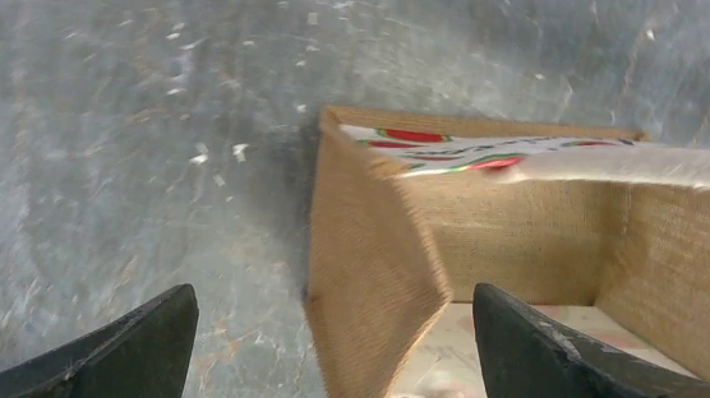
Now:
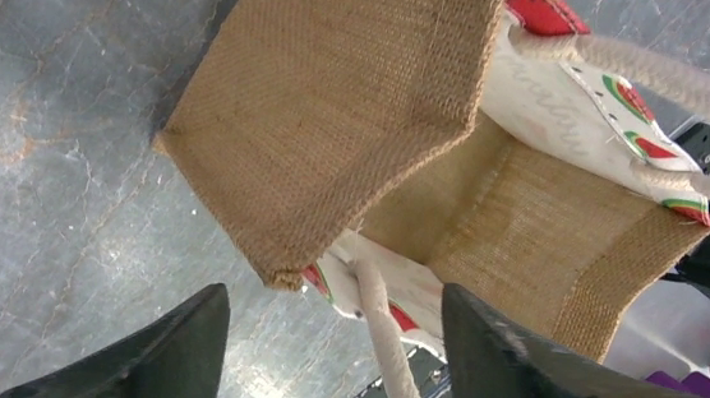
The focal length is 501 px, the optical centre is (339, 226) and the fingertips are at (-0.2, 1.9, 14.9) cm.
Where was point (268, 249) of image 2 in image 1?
out of view
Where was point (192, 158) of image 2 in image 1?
[322, 328]
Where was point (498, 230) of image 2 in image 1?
[641, 260]
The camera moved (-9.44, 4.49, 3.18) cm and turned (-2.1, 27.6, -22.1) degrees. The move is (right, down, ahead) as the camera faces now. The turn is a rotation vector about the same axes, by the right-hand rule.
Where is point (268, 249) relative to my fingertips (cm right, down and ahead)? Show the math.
Match in image 1: out of view, so can't triangulate
Depth ≈ 14.3 cm
Right of the camera = (x - centre x) · depth / focal length = (268 - 339) · 14.3 / 501 = -2.0 cm
Down from the camera = (y - centre y) · depth / focal length = (249 - 226) · 14.3 / 501 = 0.7 cm
From the fingertips = (right, down, depth) - fingertips = (-2.0, 0.7, 14.3) - (-0.2, 1.9, 14.9) = (-1.8, -1.2, -0.6) cm
Is that point where the fingertips would close? maybe
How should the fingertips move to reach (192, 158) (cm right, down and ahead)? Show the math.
Match in image 1: (322, 328)
Lens distortion: small
With the camera's turn undone = (322, 328) rotated by (2.1, -27.6, 22.1) degrees = (20, 257)
Disparity in x = 20 - 192 = -172 px
Pixels from centre = 20 - 339 = -319 px
Depth = (focal length · move right - pixels from centre · move ahead) / disparity = (501 · (-9.44) - (-319) · 3.18) / (-172) = (-4729.44 - (-1014.42)) / (-172) = -3715.02 / (-172) = 21.6 cm
Right of the camera = (x - centre x) · depth / focal length = (192 - 339) · 21.6 / 501 = -6.3 cm
Down from the camera = (y - centre y) · depth / focal length = (158 - 226) · 21.6 / 501 = -2.9 cm
From the fingertips = (right, down, depth) - fingertips = (-6.3, -2.9, 21.6) - (-0.2, 1.9, 14.9) = (-6.1, -4.8, 6.7) cm
Is that point where the fingertips would close? no
